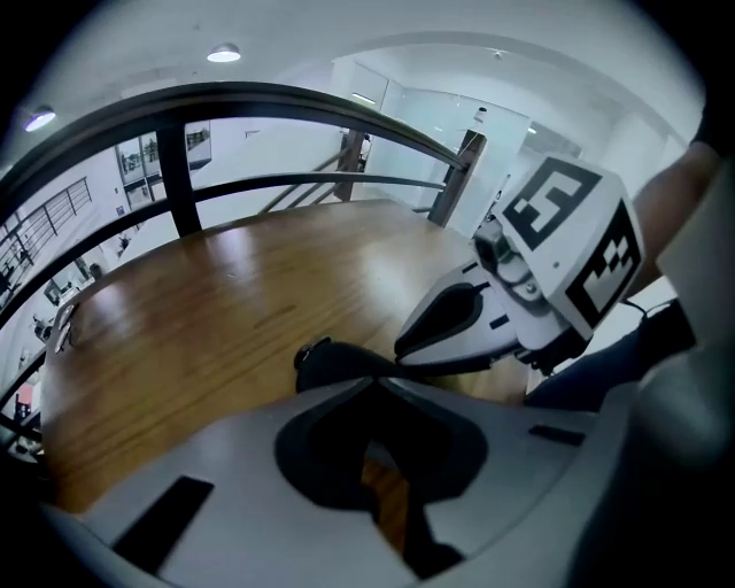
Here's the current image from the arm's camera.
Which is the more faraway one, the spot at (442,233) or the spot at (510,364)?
The spot at (442,233)
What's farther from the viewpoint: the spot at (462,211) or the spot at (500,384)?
The spot at (462,211)
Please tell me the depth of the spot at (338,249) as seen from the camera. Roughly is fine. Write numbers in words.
Thirty-one centimetres
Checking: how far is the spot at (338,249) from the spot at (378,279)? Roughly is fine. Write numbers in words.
Ten centimetres
